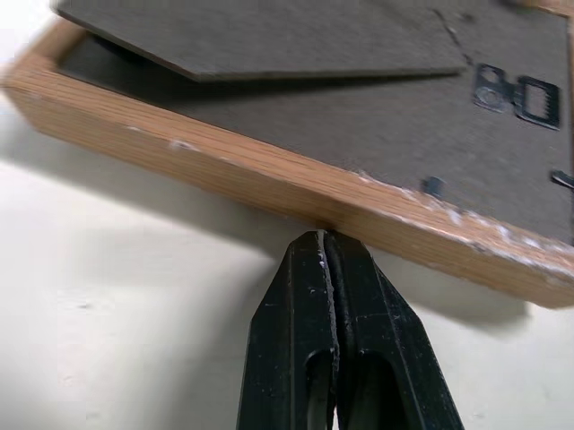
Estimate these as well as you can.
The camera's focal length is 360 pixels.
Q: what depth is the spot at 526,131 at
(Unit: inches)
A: 4.2 inches.
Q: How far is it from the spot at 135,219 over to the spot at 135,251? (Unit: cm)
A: 1.0 centimetres.
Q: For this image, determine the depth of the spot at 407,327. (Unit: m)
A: 0.064 metres.
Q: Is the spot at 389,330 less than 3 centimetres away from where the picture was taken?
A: No.
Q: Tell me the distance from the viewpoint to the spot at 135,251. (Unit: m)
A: 0.100 metres.
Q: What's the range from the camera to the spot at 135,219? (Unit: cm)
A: 10.4 centimetres.
